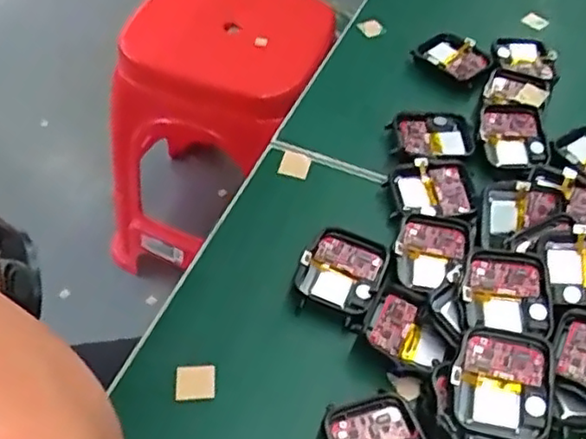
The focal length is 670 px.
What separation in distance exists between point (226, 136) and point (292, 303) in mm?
618

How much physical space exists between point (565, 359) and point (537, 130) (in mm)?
152

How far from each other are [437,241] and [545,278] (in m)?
0.057

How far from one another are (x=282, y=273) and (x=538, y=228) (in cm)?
12.3

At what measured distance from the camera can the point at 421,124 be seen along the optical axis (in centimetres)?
37.4

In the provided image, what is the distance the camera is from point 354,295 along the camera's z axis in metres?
0.299

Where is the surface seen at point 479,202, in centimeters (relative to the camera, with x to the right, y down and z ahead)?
(9.2, -0.8, 32.6)

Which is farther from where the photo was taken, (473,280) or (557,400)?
(473,280)

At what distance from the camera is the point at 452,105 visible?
0.389m

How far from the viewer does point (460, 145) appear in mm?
367

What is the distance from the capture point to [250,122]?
880 millimetres

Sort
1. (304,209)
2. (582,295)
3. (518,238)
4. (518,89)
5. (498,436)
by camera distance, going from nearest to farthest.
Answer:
(498,436)
(582,295)
(518,238)
(304,209)
(518,89)

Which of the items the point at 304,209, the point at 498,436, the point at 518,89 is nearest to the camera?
the point at 498,436

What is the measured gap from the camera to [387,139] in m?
0.390

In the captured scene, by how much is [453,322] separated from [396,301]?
0.086ft

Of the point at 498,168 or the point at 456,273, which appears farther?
the point at 498,168

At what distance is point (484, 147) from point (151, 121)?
638 millimetres

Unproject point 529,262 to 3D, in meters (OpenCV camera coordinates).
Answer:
(0.103, 0.019, 0.285)

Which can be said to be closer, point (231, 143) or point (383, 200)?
point (383, 200)

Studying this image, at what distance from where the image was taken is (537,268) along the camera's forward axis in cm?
28.2

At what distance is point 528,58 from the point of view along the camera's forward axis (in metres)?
0.422

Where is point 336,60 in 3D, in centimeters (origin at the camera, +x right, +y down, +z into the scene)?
(3.0, -10.9, 46.5)

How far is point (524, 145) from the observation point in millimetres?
366
